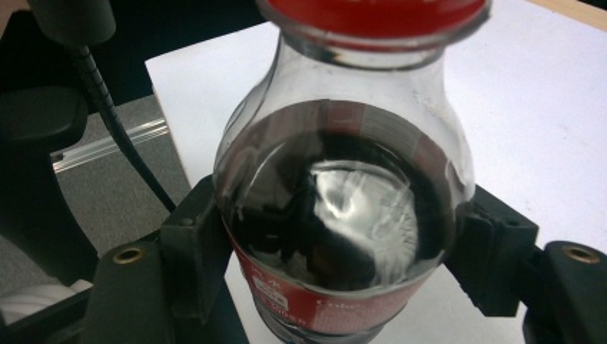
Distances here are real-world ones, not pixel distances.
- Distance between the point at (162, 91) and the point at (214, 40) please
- roughly 105 mm
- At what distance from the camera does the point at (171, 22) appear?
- roughly 957 mm
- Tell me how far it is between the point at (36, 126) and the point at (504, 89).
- roughly 435 mm
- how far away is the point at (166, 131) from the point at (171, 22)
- roughly 372 mm
